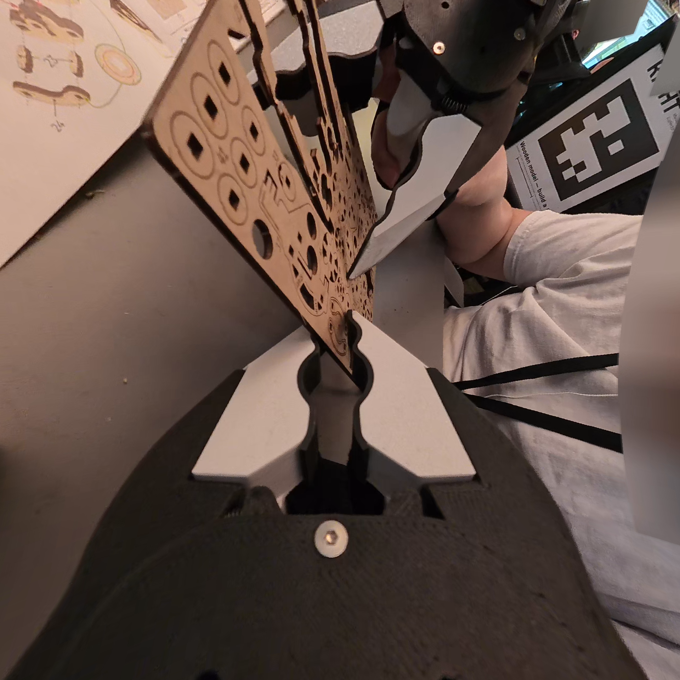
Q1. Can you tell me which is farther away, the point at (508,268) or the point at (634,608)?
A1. the point at (508,268)

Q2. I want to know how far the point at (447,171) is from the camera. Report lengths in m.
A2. ~0.148 metres

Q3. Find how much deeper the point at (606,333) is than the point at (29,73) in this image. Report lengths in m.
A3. ~0.182 metres

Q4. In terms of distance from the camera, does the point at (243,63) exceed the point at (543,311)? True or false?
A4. false

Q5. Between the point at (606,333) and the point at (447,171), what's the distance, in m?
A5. ~0.260 metres

